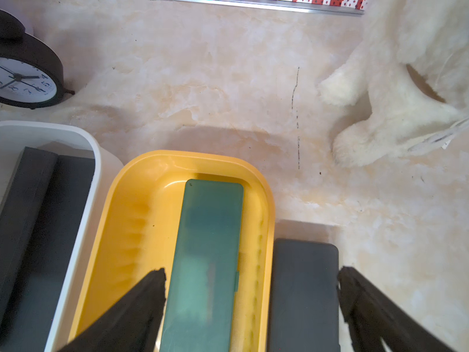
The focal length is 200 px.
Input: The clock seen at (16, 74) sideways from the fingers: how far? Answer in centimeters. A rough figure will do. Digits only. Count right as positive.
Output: -30
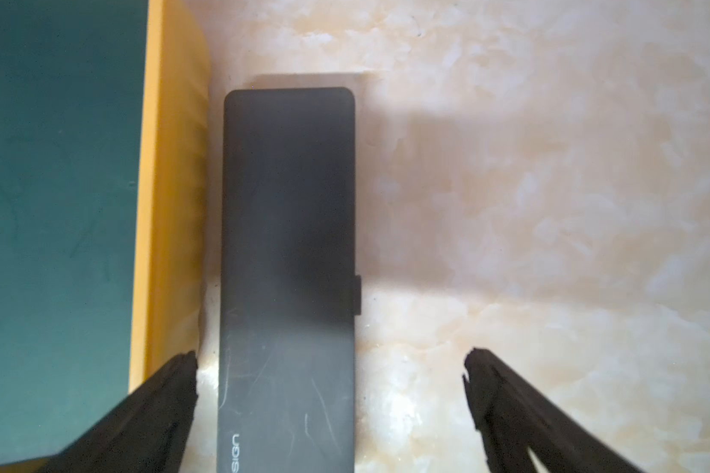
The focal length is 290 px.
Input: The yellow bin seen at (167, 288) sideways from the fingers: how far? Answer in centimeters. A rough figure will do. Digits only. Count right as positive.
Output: -7
